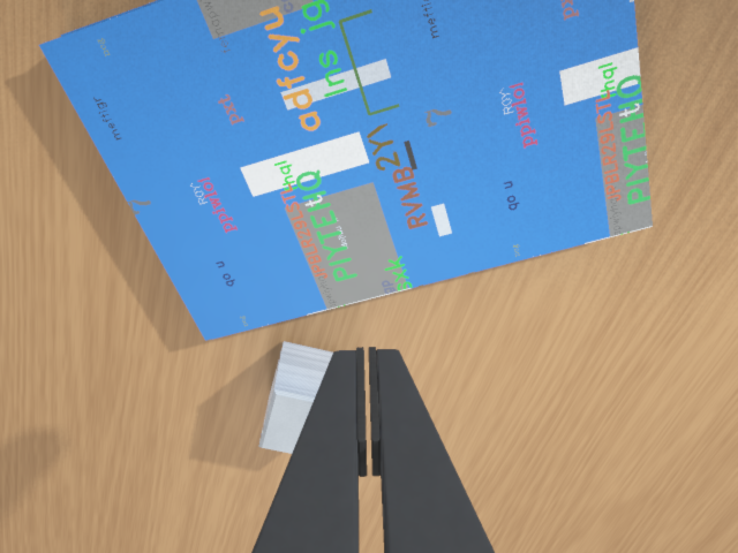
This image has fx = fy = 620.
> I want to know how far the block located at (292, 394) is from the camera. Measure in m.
The camera sees the block located at (292, 394) at a depth of 0.254 metres.
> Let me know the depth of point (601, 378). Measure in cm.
The range from the camera to point (601, 378) is 29.2 centimetres.
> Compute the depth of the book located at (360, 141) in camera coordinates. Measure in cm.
From the viewpoint of this photo, the book located at (360, 141) is 21.5 centimetres away.
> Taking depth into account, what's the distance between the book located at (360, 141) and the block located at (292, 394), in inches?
The block located at (292, 394) lies at a distance from the book located at (360, 141) of about 4.2 inches.
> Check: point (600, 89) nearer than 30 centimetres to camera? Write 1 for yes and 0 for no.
1
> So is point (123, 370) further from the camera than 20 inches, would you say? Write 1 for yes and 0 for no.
0
